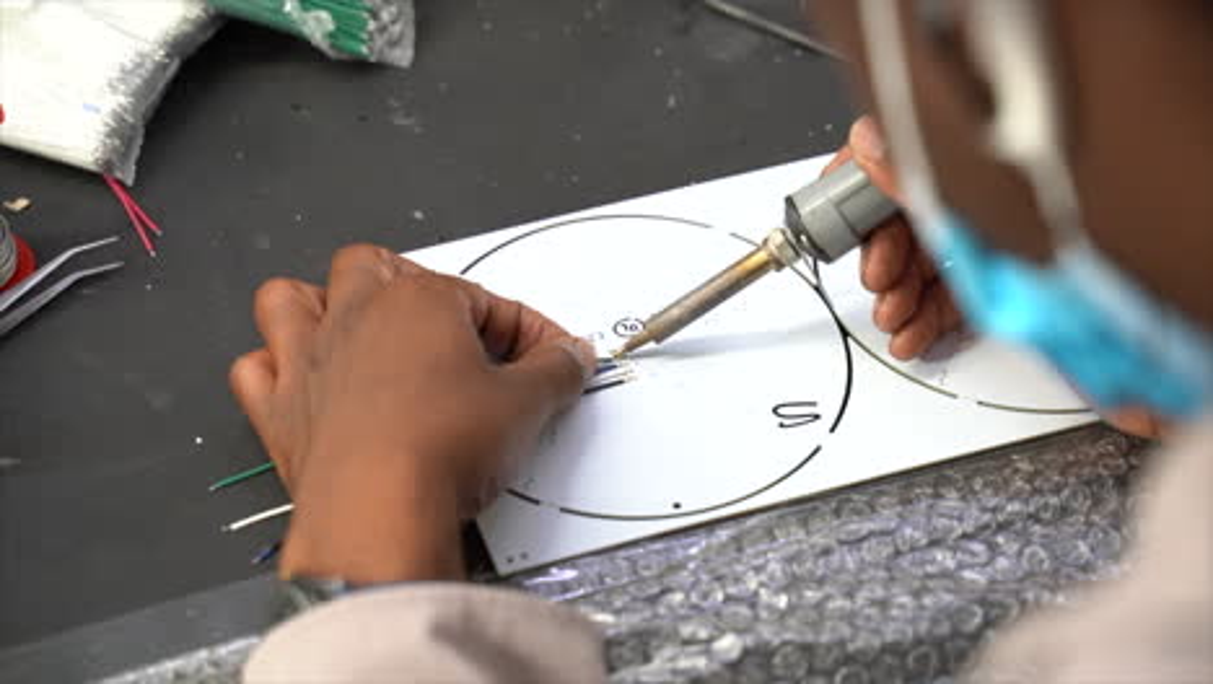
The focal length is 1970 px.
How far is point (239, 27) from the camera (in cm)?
68.8
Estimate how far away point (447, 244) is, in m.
0.609
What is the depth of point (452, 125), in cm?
65.8
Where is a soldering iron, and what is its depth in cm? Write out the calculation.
Location: (784, 247)
Opposite edges: (615, 356), (874, 187)
Size in pixels = √((874 − 615)² + (356 − 187)²) = 309 px
True size ≈ 8.5 cm
Depth = focal length × true size / size in pixels = 1970 × 8.5 / 309 = 54.2 cm
